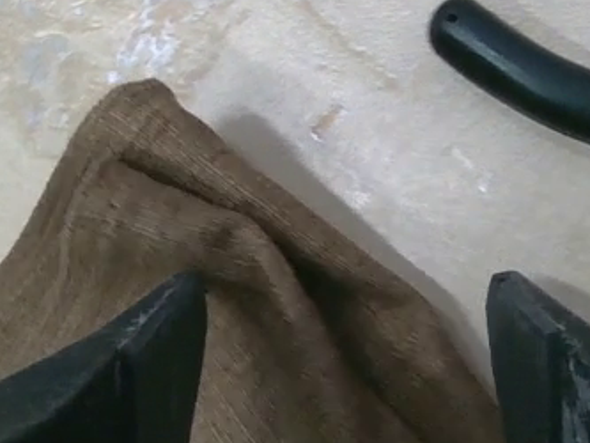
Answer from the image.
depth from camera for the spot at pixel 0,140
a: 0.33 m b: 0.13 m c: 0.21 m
c
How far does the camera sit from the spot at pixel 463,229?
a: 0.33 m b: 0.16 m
b
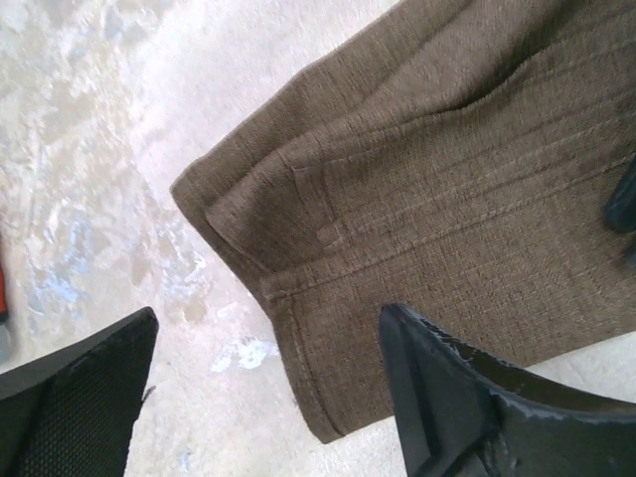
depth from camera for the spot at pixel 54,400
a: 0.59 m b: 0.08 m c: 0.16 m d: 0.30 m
b
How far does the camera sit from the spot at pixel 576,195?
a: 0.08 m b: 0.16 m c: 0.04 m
b
